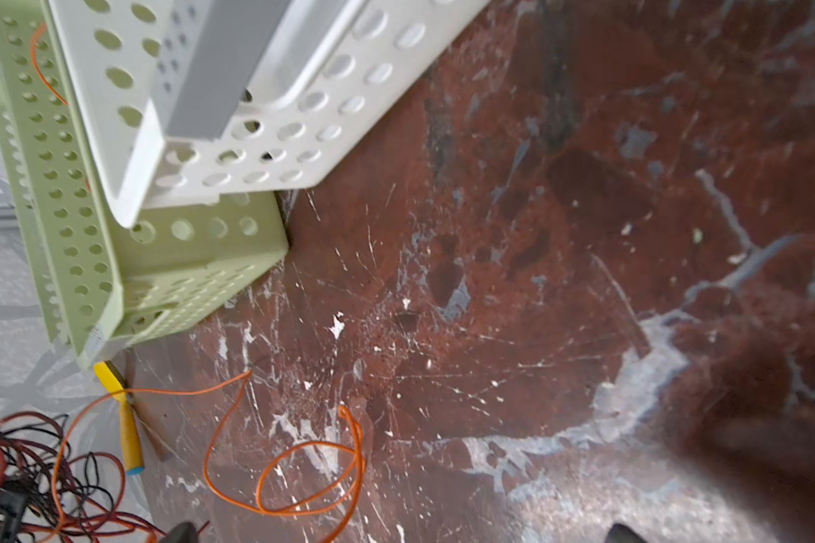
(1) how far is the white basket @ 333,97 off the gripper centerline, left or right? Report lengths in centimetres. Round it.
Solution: left 2 centimetres
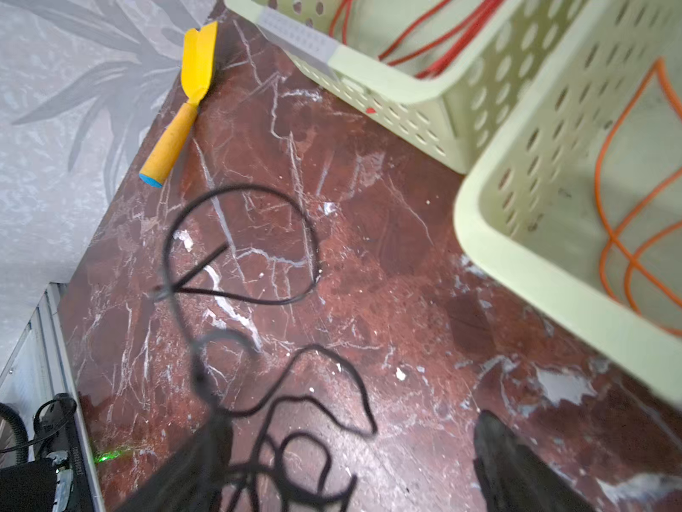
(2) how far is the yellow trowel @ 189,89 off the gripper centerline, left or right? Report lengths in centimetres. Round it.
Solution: left 20 centimetres
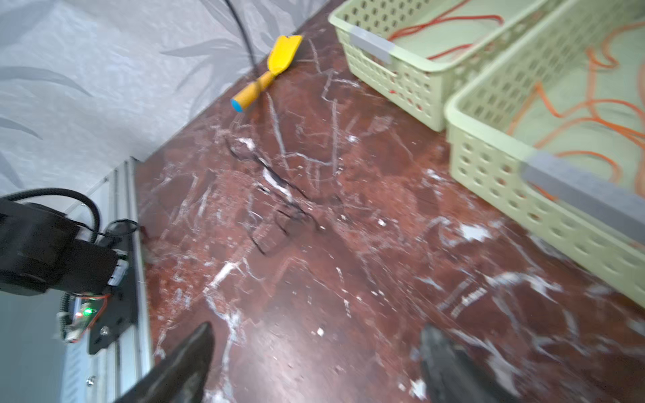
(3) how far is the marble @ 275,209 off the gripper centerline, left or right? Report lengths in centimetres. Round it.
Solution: left 5 centimetres
